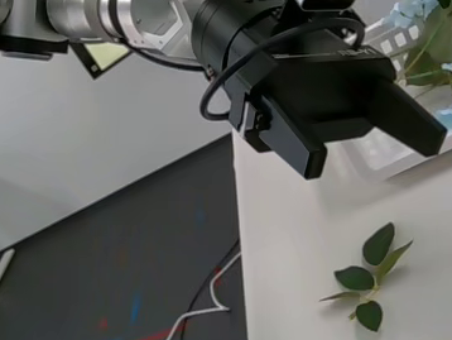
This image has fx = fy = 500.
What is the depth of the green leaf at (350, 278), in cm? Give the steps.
True size ≈ 4.4 cm
Opposite edges: (336, 278), (373, 278)
Size in pixels = 373 - 336 = 37 px
Distance = focal length × true size / size in pixels = 500 × 4.4 / 37 = 59.5 cm
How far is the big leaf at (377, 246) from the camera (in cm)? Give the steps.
True size ≈ 5.2 cm
Opposite edges: (365, 259), (394, 230)
Size in pixels = √((394 - 365)² + (259 - 230)²) = 41 px
Distance = focal length × true size / size in pixels = 500 × 5.2 / 41 = 63.4 cm
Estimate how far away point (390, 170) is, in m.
0.657
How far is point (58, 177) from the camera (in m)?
2.898
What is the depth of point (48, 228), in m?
3.126
